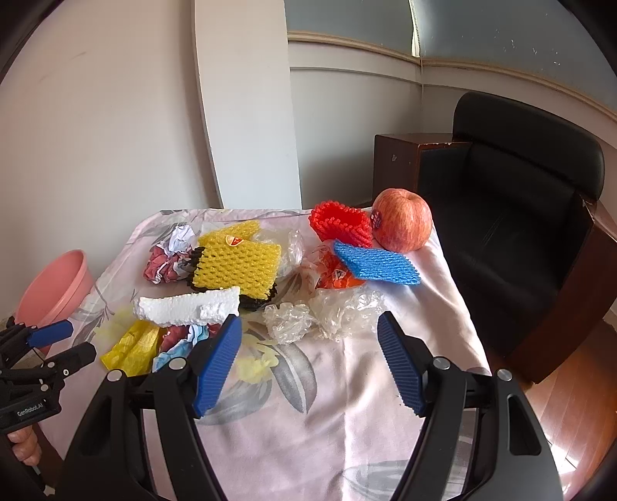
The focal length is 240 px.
Prompt: Tell me the distance between the camera and pixel <287, 315>.
Response: It's about 176 millimeters away.

Prompt: What's the distance from my viewpoint to pixel <181, 190>?
Response: Roughly 686 millimeters from the viewpoint.

Prompt: Does pixel <258, 271> appear closer to the camera than pixel <198, 148> in this picture?
Response: Yes

Prompt: Of pixel <203, 156> and pixel <392, 94>, which sits deeper in the scene?
Response: That's pixel <392, 94>.

Prompt: Find the distance between pixel <203, 156> and pixel <181, 190>.
Response: It's about 135 millimeters.

Prompt: I want to know how far pixel <461, 281> is from the camera.
Response: About 576 millimeters from the camera.

